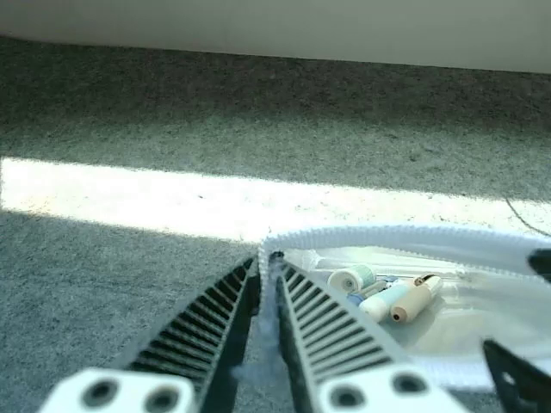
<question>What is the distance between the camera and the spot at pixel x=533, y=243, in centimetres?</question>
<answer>13 cm</answer>
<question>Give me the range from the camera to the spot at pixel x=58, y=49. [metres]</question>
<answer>0.33 m</answer>
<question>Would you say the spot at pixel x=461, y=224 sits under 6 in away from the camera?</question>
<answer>Nope</answer>
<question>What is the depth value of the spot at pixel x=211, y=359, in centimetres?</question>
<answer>9 cm</answer>
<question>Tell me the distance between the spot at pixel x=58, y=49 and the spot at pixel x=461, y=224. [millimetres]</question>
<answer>355 mm</answer>
